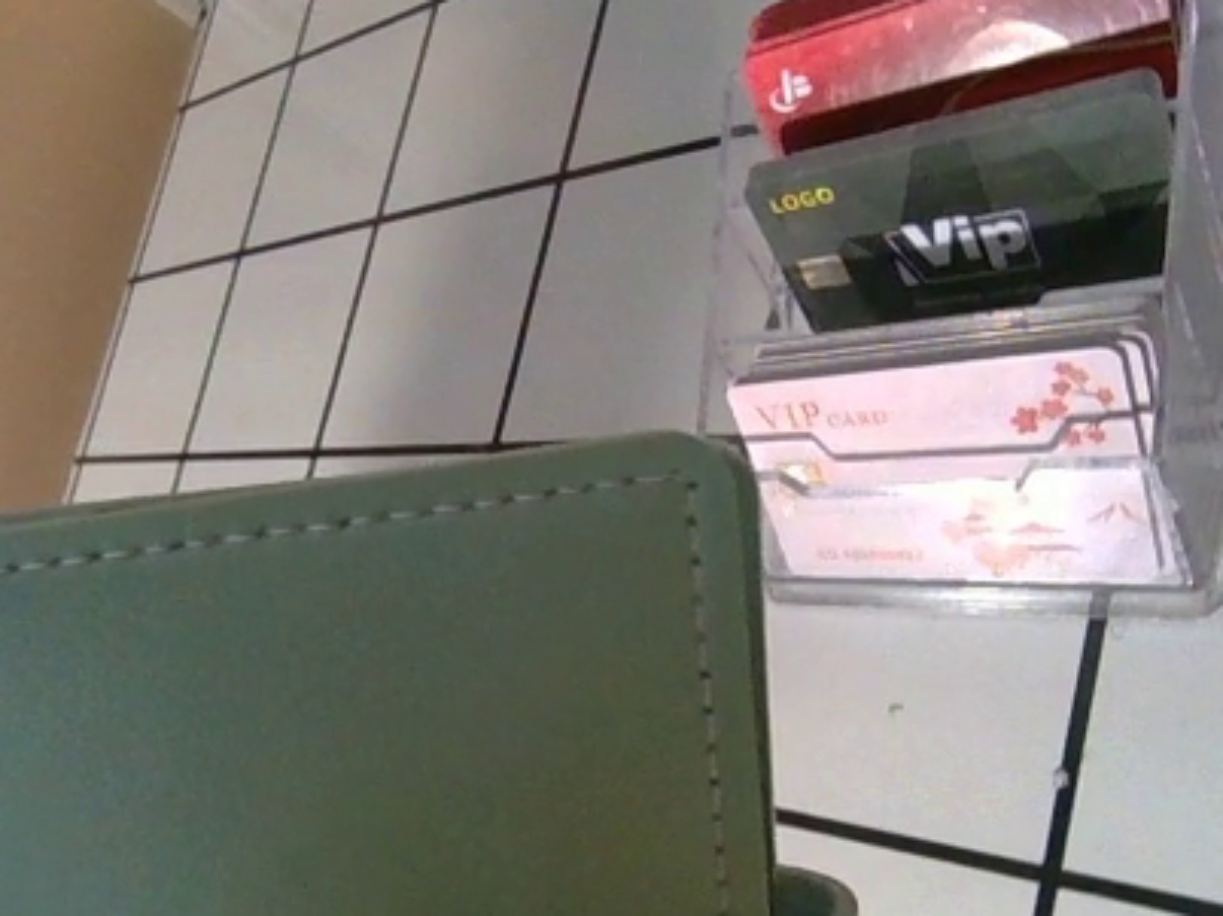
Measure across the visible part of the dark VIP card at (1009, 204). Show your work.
Physical size ≈ 8.2 cm
Edges: (779, 260), (1167, 167)
Size in the image = sqrt((1167 - 779)^2 + (260 - 167)^2) = 399 px
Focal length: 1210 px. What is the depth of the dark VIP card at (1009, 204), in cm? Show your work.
Depth = focal length * physical size / size in the image = 1210 * 8.2 / 399 = 24.9 cm
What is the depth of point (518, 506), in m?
0.08
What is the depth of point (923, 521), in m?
0.27
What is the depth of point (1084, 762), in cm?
25.6
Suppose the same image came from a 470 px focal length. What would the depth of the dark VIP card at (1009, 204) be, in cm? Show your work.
Depth = focal length * physical size / size in the image = 470 * 8.2 / 399 = 9.7 cm
